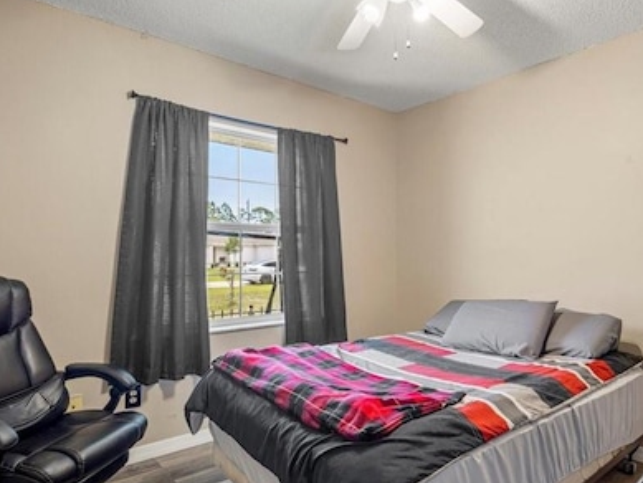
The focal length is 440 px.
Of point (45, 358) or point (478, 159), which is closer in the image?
point (45, 358)

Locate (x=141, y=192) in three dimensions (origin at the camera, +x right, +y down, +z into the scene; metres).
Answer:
(-1.05, -0.28, 2.79)

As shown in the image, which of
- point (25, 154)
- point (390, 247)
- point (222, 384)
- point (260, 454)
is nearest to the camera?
point (260, 454)

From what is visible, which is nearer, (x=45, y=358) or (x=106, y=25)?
(x=45, y=358)

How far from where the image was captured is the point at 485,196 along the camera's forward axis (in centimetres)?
329

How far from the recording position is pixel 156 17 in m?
2.68

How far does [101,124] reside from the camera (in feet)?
9.03

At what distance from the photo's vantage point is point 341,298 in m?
3.50

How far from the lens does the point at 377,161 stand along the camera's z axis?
397 cm

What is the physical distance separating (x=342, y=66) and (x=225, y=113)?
88 cm

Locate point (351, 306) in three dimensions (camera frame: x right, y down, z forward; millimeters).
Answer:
(272, 561, 3712)

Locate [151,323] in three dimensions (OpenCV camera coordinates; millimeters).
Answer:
(-987, 492, 2747)

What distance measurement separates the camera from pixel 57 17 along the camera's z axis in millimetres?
2655

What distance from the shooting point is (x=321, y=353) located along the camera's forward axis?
7.72 ft

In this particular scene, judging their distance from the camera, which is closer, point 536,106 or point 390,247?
point 536,106

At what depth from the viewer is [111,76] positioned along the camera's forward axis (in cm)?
280

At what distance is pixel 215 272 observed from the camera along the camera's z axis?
329 cm

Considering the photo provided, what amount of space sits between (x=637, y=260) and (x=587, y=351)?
71cm

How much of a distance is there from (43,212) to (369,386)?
78.4 inches

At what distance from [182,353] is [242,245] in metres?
0.91

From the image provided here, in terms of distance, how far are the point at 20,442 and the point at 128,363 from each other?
29.4 inches

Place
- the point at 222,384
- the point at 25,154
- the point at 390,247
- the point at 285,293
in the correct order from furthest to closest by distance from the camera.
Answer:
the point at 390,247 > the point at 285,293 > the point at 25,154 > the point at 222,384

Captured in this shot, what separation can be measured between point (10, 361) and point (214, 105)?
187 centimetres
